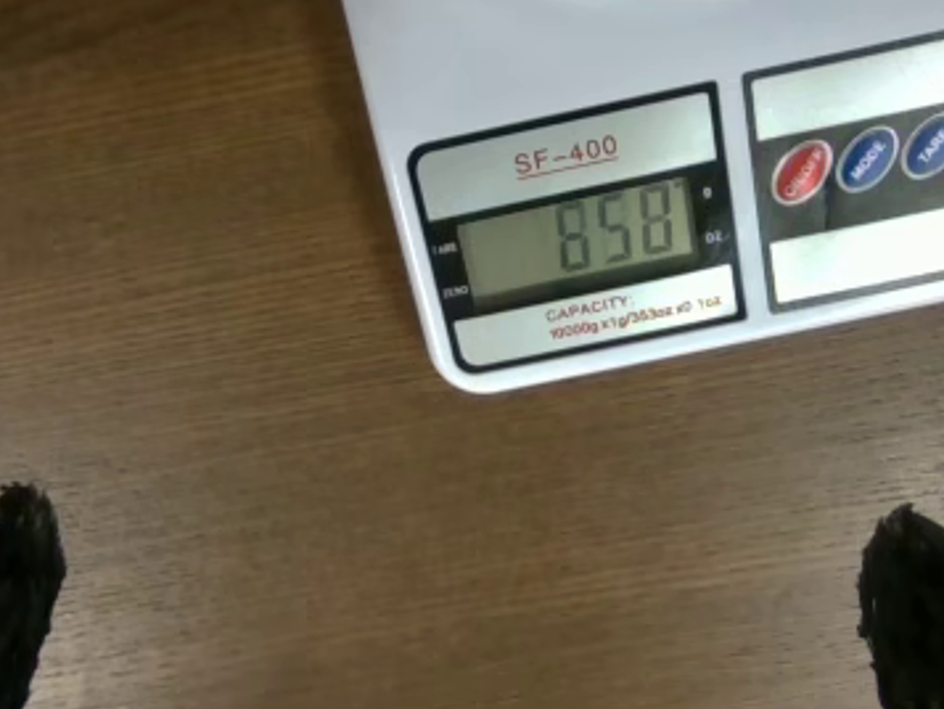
Q1. What two moves in the plane perpendicular to the gripper's axis would put the TCP in line with the white scale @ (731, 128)?
A1. Adjust 5.5 centimetres right and 1.4 centimetres up.

Q2. Looking down the gripper's axis, how far ahead of the tips is the white scale?
A2. 10.8 centimetres more.

